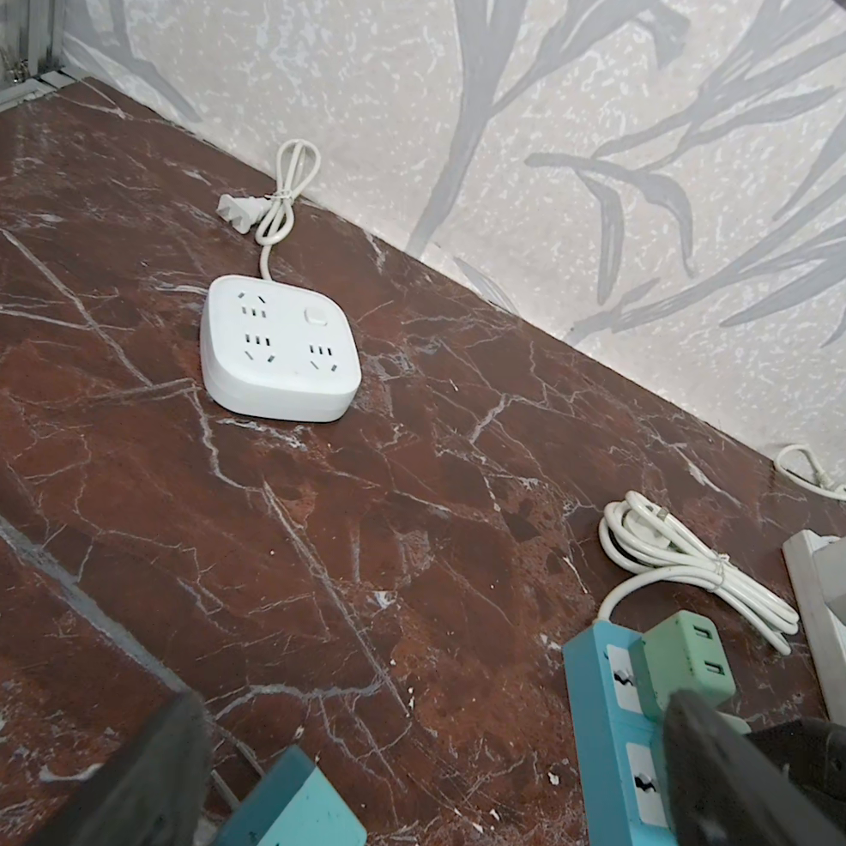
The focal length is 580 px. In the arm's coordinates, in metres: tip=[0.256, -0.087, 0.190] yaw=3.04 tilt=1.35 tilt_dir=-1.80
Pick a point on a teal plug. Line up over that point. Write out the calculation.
Teal plug: pixel (286, 834)
Spot straight below the gripper: below the picture
Offset right in the picture ≈ 0.027 m
Offset up in the picture ≈ 0.023 m
Picture right, in the arm's axes = (cos(yaw), sin(yaw)) = (cos(3.04), sin(3.04)) = (-0.995, 0.101)
Picture up, in the arm's axes = (-sin(yaw), cos(yaw)) = (-0.101, -0.995)
Move = offset right × picture right + offset up × picture up = 0.027 × (-0.995, 0.101) + 0.023 × (-0.101, -0.995) = (-0.029, -0.020) m
New position = tip + move = (0.256, -0.087) + (-0.029, -0.020) = (0.227, -0.107) m
Length of the move = √((-0.029)² + (-0.020)²) = 0.035 m
Lined up before moving (within 0.02 m)? 0.035 ≥ 0.02, so no
